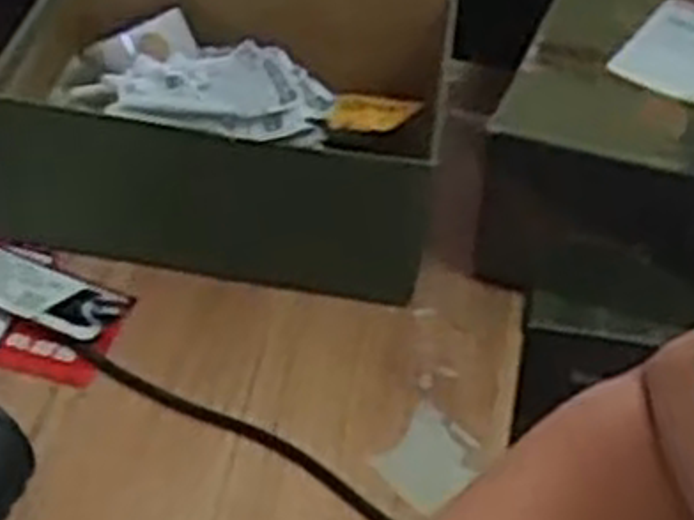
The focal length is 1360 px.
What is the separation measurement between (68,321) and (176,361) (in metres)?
0.085

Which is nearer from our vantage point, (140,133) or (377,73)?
(140,133)

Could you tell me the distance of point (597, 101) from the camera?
3.217ft

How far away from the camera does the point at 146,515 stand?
2.719 feet

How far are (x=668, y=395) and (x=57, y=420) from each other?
525 millimetres

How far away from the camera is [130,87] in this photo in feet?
3.132

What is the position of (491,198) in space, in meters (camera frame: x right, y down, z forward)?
(0.096, -0.041, 0.918)

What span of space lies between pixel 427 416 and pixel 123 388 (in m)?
0.205

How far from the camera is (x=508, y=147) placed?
3.031ft

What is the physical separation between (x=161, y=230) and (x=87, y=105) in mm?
103

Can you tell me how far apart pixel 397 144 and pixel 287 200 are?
0.154 metres

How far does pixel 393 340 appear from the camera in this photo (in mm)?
975

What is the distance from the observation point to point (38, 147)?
90.4 centimetres

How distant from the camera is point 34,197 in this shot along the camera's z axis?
92.6 cm

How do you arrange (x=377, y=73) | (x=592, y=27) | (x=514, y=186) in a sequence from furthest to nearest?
(x=377, y=73)
(x=592, y=27)
(x=514, y=186)

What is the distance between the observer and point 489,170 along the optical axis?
0.903 metres

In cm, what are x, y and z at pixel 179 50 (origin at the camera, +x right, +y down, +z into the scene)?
(-12.6, -15.7, 101.2)

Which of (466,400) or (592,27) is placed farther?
(592,27)

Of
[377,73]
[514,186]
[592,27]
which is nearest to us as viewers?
[514,186]

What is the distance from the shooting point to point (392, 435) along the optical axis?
2.944 ft

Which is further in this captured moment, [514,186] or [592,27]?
[592,27]

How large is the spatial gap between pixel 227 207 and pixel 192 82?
9.5cm

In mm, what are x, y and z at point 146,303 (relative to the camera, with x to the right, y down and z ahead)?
(-143, 31, 964)
